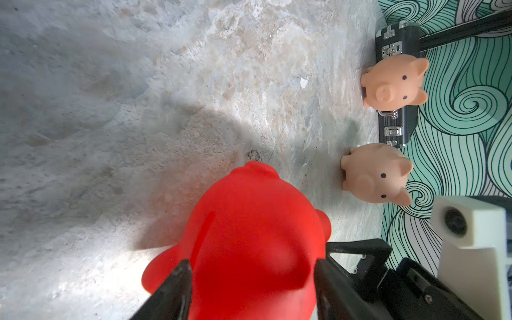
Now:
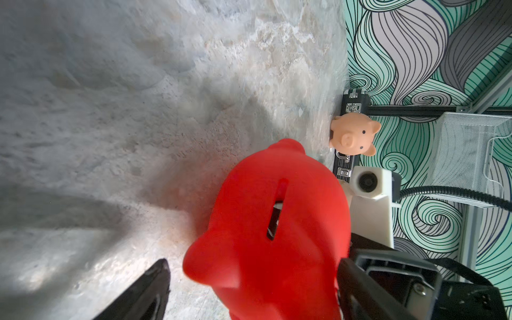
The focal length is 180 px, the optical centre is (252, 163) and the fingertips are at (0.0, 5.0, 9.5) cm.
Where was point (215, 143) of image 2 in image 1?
[193, 147]
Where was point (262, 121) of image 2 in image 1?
[247, 110]
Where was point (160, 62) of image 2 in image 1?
[112, 97]
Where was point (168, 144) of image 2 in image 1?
[142, 162]
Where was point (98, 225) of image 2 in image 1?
[98, 236]
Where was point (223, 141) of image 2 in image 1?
[202, 143]
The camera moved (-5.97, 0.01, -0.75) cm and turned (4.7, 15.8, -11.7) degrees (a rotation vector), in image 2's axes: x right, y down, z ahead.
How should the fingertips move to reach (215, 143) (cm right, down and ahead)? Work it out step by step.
In image 1: (193, 147)
Lens distortion: small
Without the rotation = (193, 147) rotated by (-4.7, -15.8, 11.7) degrees = (136, 142)
Shift in x = 136 - 215 = -79 px
Pixels from centre = 136 - 252 = -116 px
Depth = (focal length * move right - pixels from centre * move ahead) / shift = (180 * (-5.97) - (-116) * (-0.75)) / (-79) = (-1074.6 - 87) / (-79) = -1161.6 / (-79) = 14.7 cm
Right of the camera = (x - centre x) * depth / focal length = (215 - 252) * 14.7 / 180 = -3.0 cm
Down from the camera = (y - centre y) * depth / focal length = (143 - 163) * 14.7 / 180 = -1.6 cm
From the fingertips = (right, down, depth) - fingertips = (-3.0, -1.6, 14.7) - (0.0, 5.0, 9.5) = (-3.0, -6.6, 5.2) cm
If I closed now, would that point be between the fingertips? no
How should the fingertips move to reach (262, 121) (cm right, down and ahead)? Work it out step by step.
In image 1: (247, 110)
Lens distortion: small
Without the rotation = (247, 110) rotated by (-4.7, -15.8, 11.7) degrees = (206, 119)
Shift in x = 206 - 262 = -56 px
Pixels from centre = 206 - 252 = -46 px
Depth = (focal length * move right - pixels from centre * move ahead) / shift = (180 * (-5.97) - (-46) * (-0.75)) / (-56) = (-1074.6 - 34.5) / (-56) = -1109.1 / (-56) = 19.8 cm
Right of the camera ~ 1.1 cm
Down from the camera ~ -4.3 cm
From the fingertips = (right, down, depth) - fingertips = (1.1, -4.3, 19.8) - (0.0, 5.0, 9.5) = (1.1, -9.3, 10.3) cm
If I closed now, would that point be between the fingertips? no
